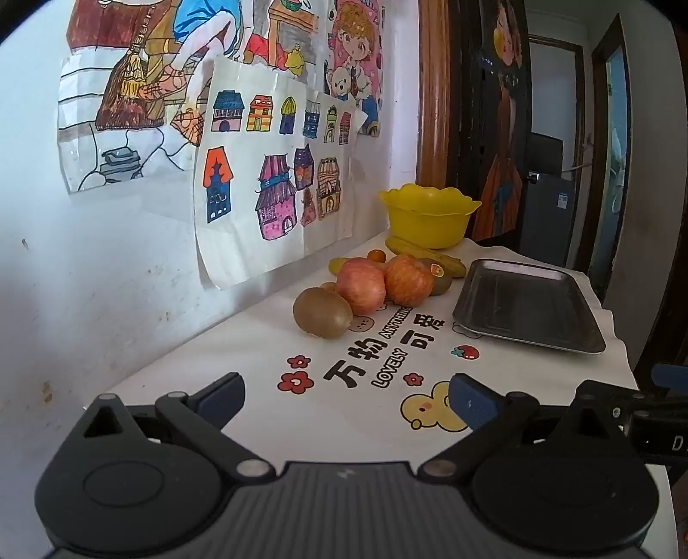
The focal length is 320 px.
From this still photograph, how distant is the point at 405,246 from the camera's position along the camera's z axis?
0.48 meters

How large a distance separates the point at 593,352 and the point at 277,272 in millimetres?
414

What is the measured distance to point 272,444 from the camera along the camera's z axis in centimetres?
20.4

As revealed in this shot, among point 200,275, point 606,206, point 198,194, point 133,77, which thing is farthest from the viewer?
point 606,206

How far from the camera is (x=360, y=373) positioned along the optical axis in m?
0.28

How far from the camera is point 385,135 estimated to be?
2.201 ft

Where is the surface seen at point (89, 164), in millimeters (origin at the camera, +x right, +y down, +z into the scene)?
(-198, -103, 168)

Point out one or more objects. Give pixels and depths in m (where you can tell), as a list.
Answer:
- yellow bowl (430,215)
- banana (425,251): 0.469 m
- small orange (379,256)
- dark metal tray (529,304): 0.417 m
- kiwi (322,312): 0.315 m

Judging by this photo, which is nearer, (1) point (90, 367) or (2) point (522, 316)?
(1) point (90, 367)

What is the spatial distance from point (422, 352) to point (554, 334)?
7.26 inches

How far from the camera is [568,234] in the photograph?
5.489 ft

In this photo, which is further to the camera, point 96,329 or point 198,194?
point 198,194

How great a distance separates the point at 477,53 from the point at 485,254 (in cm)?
70.8

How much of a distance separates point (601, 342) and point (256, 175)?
0.46 m

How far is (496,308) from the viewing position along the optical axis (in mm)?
404

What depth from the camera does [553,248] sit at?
1.74 m

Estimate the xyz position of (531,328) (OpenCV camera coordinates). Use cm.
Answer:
(23.2, 3.8, 35.4)

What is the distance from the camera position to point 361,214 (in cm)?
64.5
